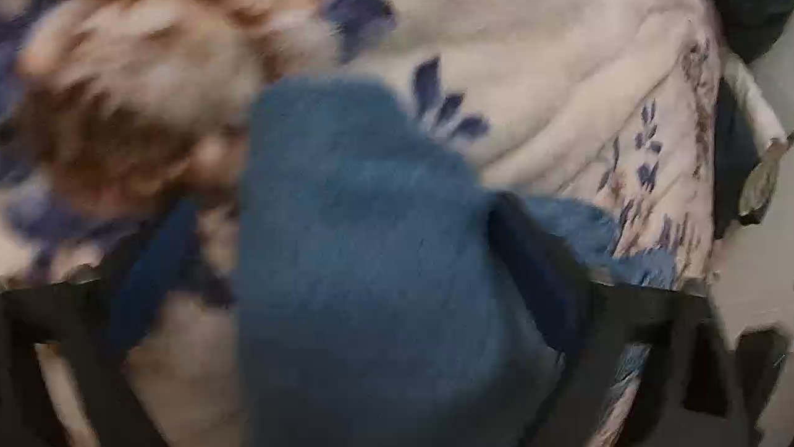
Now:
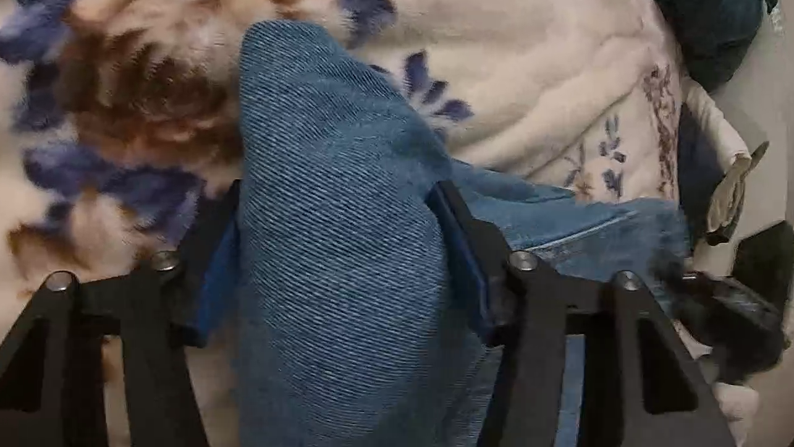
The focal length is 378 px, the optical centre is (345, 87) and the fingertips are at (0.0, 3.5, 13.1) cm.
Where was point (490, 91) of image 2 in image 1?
[516, 94]
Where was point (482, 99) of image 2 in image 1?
[506, 105]
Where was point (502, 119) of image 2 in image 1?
[527, 127]
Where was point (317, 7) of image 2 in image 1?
[294, 22]
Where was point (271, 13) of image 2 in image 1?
[238, 40]
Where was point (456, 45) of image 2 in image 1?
[477, 43]
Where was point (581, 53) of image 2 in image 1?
[621, 33]
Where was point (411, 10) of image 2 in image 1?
[417, 8]
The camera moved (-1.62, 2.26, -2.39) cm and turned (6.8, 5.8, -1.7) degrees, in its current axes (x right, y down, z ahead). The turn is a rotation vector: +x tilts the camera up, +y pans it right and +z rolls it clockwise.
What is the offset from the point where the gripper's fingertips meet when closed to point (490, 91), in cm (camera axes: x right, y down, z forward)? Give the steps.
Match in image 1: (516, 94)
Lens distortion: small
Corrected for the turn = (516, 94) rotated by (-6.8, -5.8, 1.7) degrees = (472, 142)
Disparity in y = 142 − 91 = 51 px
Pixels from centre = 142 − 87 = 55 px
Depth = (focal length × move down − pixels from centre × move ahead) ÷ disparity = (378 × 2.26 − 55 × (-2.39)) ÷ 51 = (854.28 − (-131.45)) ÷ 51 = 985.73 ÷ 51 = 19.3 cm
Right of the camera ≈ 7.8 cm
Down from the camera ≈ 0.2 cm
Offset = (right, down, depth) − fingertips = (7.8, 0.2, 19.3) − (0.0, 3.5, 13.1) = (7.8, -3.3, 6.2) cm
If I closed now, would that point be between the fingertips? no
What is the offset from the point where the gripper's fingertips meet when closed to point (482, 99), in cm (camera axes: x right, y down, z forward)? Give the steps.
Match in image 1: (506, 105)
Lens distortion: small
Corrected for the turn = (506, 105) rotated by (-6.8, -5.8, 1.7) degrees = (463, 153)
Disparity in y = 153 − 99 = 54 px
Pixels from centre = 153 − 87 = 66 px
Depth = (focal length × move down − pixels from centre × move ahead) ÷ disparity = (378 × 2.26 − 66 × (-2.39)) ÷ 54 = (854.28 − (-157.74)) ÷ 54 = 1012.02 ÷ 54 = 18.7 cm
Right of the camera ≈ 7.1 cm
Down from the camera ≈ 0.6 cm
Offset = (right, down, depth) − fingertips = (7.1, 0.6, 18.7) − (0.0, 3.5, 13.1) = (7.1, -2.9, 5.6) cm
If I closed now, would that point be between the fingertips? no
